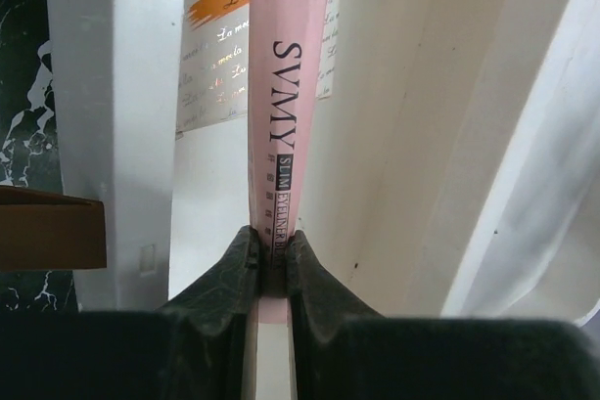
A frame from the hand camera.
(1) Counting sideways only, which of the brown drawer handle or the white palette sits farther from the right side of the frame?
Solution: The brown drawer handle.
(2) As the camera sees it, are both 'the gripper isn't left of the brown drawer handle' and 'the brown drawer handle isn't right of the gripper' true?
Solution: Yes.
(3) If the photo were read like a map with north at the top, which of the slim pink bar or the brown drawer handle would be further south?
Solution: The brown drawer handle.
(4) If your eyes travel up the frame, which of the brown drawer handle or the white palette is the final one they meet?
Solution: The white palette.
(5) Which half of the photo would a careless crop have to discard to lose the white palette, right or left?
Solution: Left.
